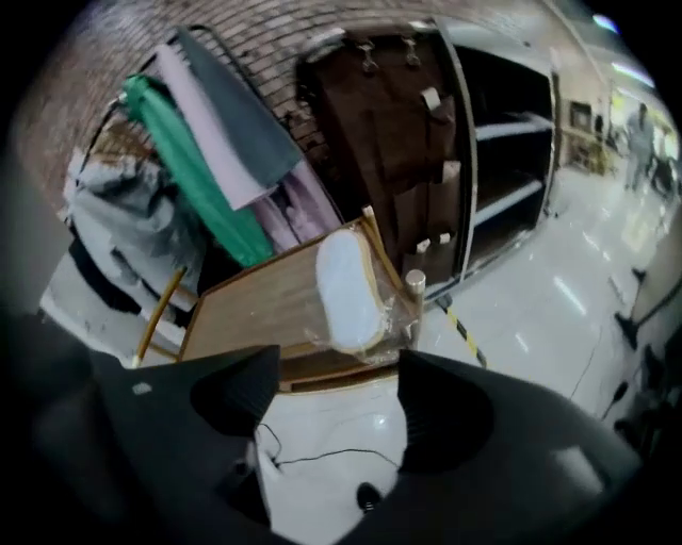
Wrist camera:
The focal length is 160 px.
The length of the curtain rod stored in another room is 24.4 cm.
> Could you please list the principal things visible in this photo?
The photo shows folded fabrics on a rack, a brick-patterned wall, a dark brown hanging item, a shelving unit, a wooden tray-like surface with a white oval object on it, a glossy floor, and a person in the background.
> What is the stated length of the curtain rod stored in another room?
The stated length of the curtain rod is 24.4 cm.
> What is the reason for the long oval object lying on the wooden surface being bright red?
It is white, not red.
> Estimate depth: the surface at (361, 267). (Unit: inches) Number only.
10.2
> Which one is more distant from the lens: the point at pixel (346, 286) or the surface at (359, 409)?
surface at (359, 409)
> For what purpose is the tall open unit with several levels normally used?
It is normally used for storing or displaying items.
